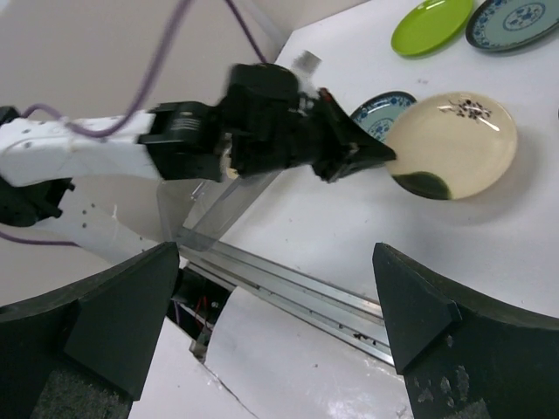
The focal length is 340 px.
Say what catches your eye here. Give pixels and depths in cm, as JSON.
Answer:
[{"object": "plate", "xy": [454, 140], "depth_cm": 45.1}]

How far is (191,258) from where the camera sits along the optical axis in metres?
0.80

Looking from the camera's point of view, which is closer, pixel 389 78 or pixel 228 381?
pixel 228 381

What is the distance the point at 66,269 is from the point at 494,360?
3.062 ft

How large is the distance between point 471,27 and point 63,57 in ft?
2.71

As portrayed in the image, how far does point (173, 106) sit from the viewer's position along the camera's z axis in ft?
1.21

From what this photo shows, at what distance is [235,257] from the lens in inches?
27.41

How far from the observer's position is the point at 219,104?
34.7cm

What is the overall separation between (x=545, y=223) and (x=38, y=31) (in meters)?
0.96

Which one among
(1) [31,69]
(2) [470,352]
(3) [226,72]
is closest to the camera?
(2) [470,352]

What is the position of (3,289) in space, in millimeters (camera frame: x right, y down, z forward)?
(-607, 176, 726)

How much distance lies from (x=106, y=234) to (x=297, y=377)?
344 mm

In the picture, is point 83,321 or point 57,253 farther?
point 57,253

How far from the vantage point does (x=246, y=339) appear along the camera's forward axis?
56.1 cm

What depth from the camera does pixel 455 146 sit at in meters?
0.45

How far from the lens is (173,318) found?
73.5 cm

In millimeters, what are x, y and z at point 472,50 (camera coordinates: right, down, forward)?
(303, -256, 554)

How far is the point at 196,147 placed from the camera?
1.115 ft
